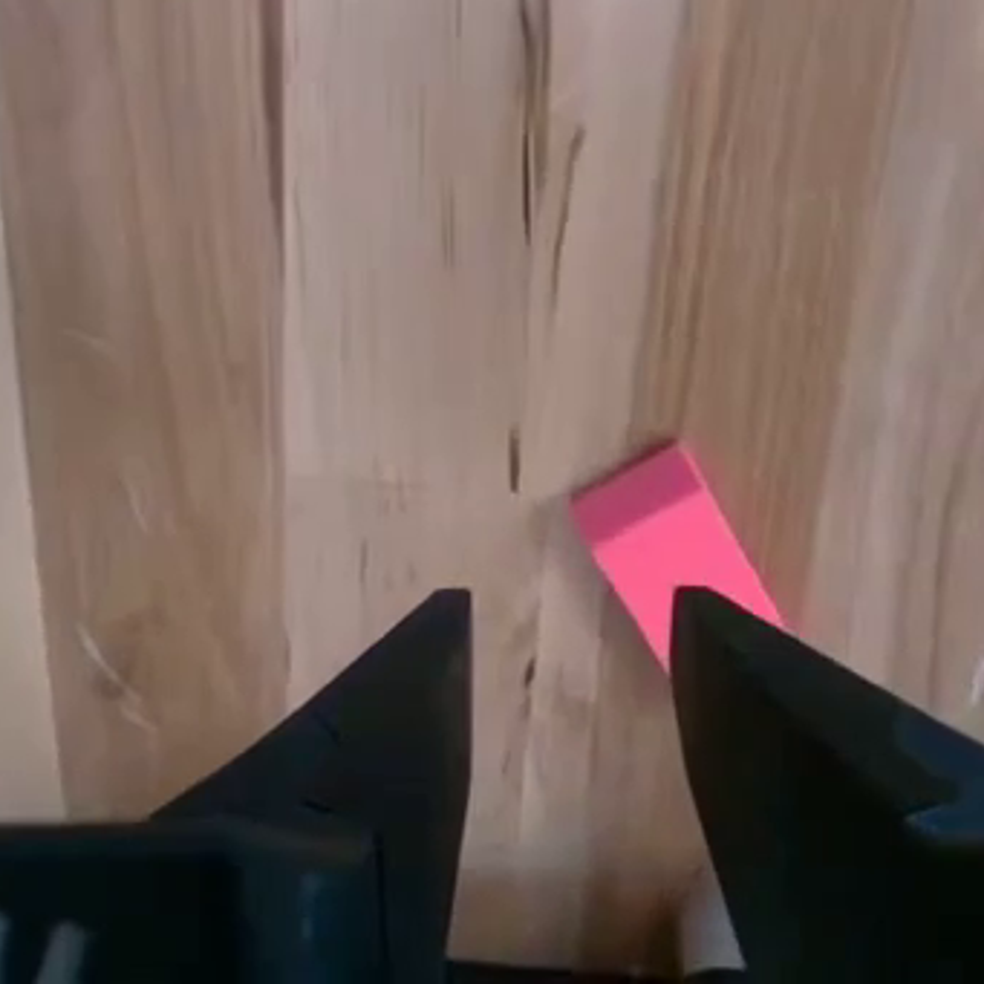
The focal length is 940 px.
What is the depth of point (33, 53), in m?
0.14
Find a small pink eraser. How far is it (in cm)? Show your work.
Location: (653, 523)
Edge pixels: (618, 594), (731, 531)
Apparent size = √((731 - 618)² + (594 - 531)²) = 129 px
True size ≈ 2.1 cm
Depth = focal length × true size / apparent size = 940 × 2.1 / 129 = 15.3 cm
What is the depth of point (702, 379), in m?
0.15
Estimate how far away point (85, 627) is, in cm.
16.7
